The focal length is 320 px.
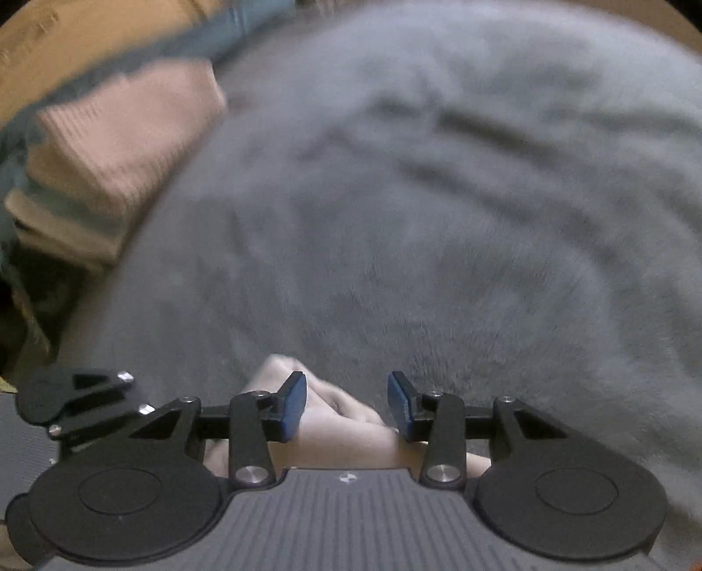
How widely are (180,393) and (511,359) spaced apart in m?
0.252

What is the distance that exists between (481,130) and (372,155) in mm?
104

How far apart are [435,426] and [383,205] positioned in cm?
20.2

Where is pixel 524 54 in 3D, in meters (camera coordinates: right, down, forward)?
(0.231, -0.325, 0.292)

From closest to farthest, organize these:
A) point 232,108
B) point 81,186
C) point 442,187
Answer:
1. point 442,187
2. point 81,186
3. point 232,108

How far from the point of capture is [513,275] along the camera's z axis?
0.189 metres

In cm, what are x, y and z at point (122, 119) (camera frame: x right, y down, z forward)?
(-35.1, -28.2, 35.9)

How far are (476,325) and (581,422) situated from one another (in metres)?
0.087

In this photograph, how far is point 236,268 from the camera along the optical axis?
27.7 centimetres

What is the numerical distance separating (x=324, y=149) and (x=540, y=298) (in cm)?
24.8

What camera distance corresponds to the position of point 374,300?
0.217 m

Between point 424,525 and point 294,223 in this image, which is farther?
point 294,223

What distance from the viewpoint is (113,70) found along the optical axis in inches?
24.08

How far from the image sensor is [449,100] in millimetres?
284

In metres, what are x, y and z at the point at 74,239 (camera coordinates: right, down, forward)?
(-0.416, -0.094, 0.360)

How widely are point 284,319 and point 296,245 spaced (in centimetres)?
6.5

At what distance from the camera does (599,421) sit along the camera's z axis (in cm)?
13.3

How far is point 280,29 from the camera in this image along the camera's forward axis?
715 millimetres

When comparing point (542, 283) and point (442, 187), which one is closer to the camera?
point (542, 283)

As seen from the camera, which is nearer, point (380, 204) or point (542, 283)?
point (542, 283)

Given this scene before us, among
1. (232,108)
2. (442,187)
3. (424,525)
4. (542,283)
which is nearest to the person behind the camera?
(424,525)

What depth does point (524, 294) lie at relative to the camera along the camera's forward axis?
181mm

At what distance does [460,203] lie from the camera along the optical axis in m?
0.227
